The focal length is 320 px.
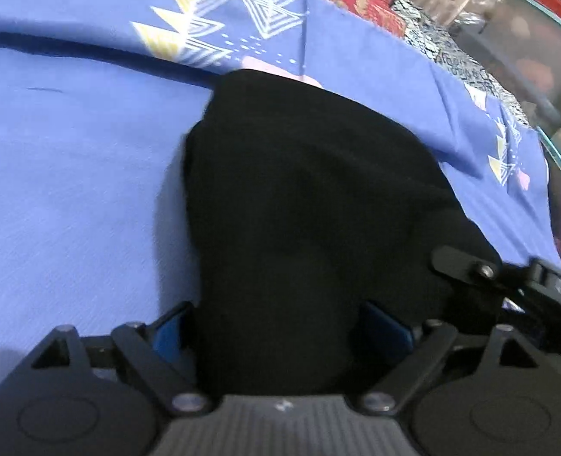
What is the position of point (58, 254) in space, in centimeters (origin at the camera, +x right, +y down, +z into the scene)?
(-10.8, 1.2, 12.9)

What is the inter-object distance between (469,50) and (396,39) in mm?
806

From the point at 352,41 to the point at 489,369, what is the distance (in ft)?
1.184

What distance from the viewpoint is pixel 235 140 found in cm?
13.8

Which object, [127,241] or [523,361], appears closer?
[523,361]

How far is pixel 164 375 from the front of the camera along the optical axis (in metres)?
0.068

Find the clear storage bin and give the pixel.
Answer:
[534, 52]

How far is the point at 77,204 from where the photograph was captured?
0.484 feet

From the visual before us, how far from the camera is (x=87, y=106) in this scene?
0.186 meters

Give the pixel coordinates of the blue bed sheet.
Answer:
[39, 194]

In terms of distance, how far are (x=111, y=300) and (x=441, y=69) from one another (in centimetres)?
52.6

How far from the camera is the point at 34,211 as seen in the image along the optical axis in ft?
0.432

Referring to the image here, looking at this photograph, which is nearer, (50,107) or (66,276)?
(66,276)

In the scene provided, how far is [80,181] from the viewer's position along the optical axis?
0.509 feet

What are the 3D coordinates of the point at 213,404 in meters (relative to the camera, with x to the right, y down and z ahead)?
(-0.015, 0.038, 0.061)

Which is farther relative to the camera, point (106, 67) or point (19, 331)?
point (106, 67)

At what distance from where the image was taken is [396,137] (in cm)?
19.3

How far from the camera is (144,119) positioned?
0.675ft

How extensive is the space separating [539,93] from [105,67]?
1036mm
